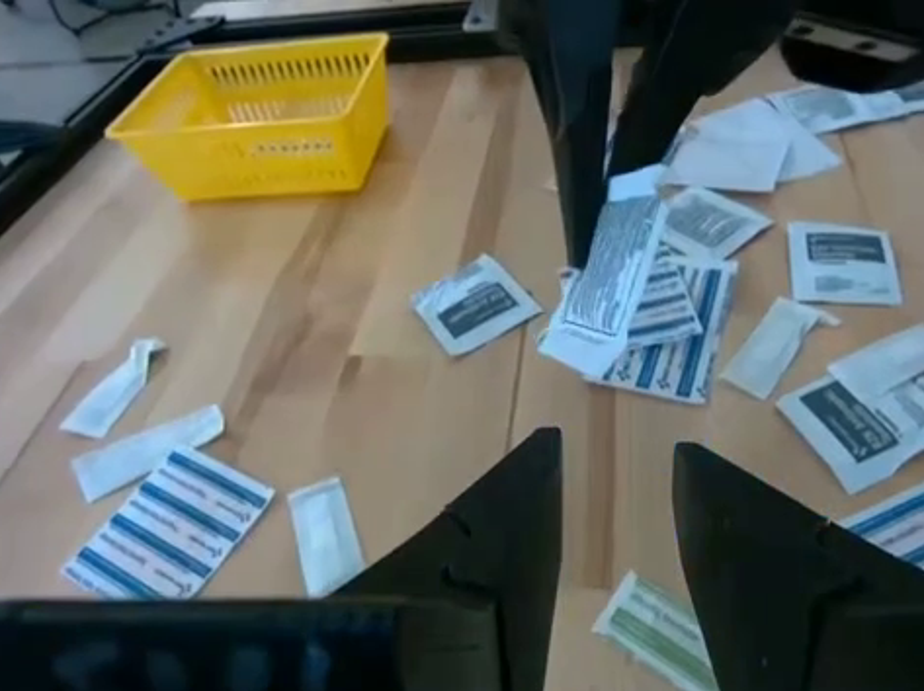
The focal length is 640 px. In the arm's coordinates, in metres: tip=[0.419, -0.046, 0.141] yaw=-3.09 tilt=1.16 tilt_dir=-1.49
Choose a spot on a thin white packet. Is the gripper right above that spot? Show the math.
Thin white packet: pixel (100, 410)
Spot straight below the gripper: below the picture
Gap right in the picture ≈ -0.235 m
Gap up in the picture ≈ 0.132 m
Picture right, in the arm's axes = (cos(yaw), sin(yaw)) = (cos(-3.09), sin(-3.09)) = (-0.999, -0.052)
Picture up, in the arm's axes = (-sin(yaw), cos(yaw)) = (0.052, -0.999)
Move = gap right × picture right + gap up × picture up = -0.235 × (-0.999, -0.052) + 0.132 × (0.052, -0.999) = (0.242, -0.120) m
Goal = tip + move = (0.419, -0.046) + (0.242, -0.120) = (0.661, -0.166) m
Length of the move = √(0.242² + (-0.120)²) = 0.270 m
Lined up (within 0.02 m)? 0.270 ≥ 0.02, so no
